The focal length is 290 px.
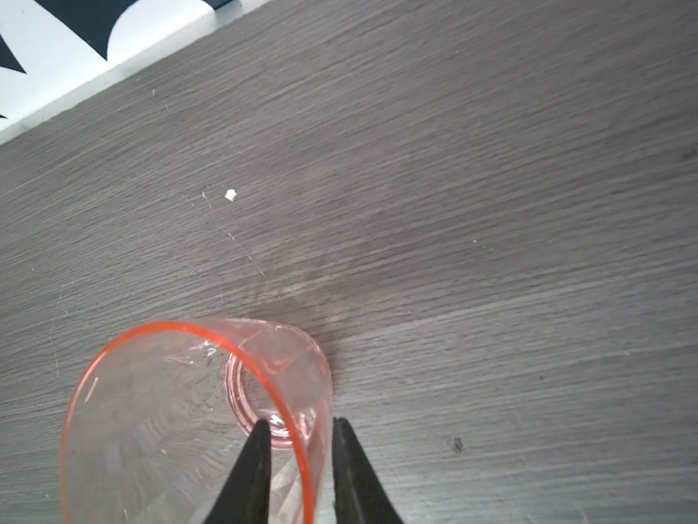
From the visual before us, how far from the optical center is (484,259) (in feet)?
0.51

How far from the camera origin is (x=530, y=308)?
0.501 ft

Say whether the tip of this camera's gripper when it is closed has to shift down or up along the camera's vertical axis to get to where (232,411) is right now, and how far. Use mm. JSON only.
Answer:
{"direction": "down", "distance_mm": 33}

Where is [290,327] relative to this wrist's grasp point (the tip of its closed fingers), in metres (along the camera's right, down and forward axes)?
(-0.018, -0.016, 0.071)

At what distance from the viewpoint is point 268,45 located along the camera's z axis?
18.2 centimetres

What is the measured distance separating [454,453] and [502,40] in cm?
19.6

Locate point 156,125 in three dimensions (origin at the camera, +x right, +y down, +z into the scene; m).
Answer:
(-0.136, -0.091, 0.189)

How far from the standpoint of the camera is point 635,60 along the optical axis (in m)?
0.16

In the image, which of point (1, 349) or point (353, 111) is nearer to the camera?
point (353, 111)

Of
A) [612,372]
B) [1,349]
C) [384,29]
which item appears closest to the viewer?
[612,372]

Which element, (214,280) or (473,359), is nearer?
(473,359)

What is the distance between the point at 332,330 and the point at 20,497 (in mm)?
271

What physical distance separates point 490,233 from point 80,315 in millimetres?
271

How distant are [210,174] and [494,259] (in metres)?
0.17

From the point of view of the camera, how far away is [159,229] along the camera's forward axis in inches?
7.19

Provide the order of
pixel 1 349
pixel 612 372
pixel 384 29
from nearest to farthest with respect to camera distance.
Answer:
pixel 612 372 < pixel 384 29 < pixel 1 349

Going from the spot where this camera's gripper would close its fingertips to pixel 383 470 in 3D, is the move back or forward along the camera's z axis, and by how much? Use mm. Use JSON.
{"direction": "forward", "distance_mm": 62}

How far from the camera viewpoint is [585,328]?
15.0cm

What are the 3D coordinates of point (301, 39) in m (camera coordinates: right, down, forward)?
(-0.030, -0.129, 0.180)

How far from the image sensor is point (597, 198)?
0.15 m

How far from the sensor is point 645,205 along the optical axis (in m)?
0.15

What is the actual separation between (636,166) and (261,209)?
18.2 centimetres

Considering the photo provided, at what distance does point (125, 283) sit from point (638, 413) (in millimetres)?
284

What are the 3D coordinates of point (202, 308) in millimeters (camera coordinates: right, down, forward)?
(-94, 28, 175)

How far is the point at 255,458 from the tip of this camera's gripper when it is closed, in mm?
23

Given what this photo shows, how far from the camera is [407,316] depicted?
15.9 centimetres
